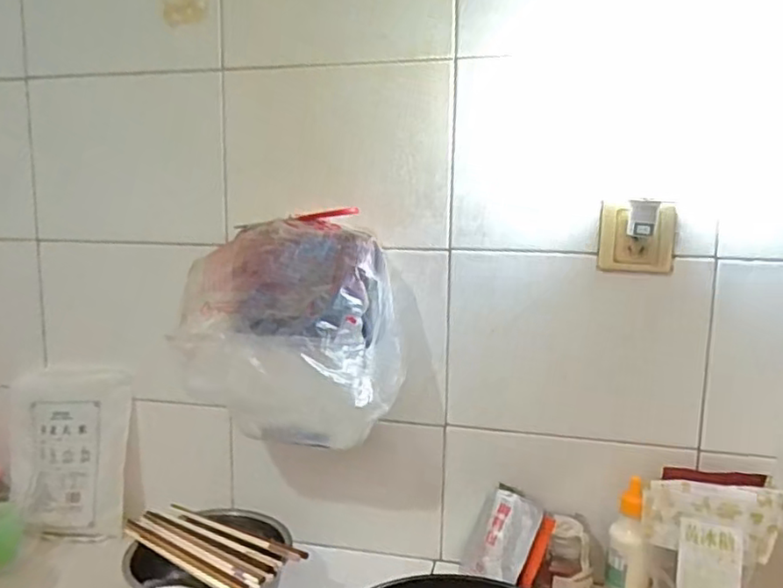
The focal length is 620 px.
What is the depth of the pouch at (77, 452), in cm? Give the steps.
Edge pixels: (70, 366), (70, 537)
Physical size ≈ 27.3 cm
Size in pixels = 537 − 366 = 171 px
Distance = focal length × physical size / size in pixels = 620 × 27.3 / 171 = 99.0 cm
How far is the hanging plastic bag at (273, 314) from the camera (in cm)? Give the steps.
Edge pixels: (321, 211), (321, 448)
Physical size ≈ 29.3 cm
Size in pixels = 448 − 211 = 237 px
Distance = focal length × physical size / size in pixels = 620 × 29.3 / 237 = 76.6 cm
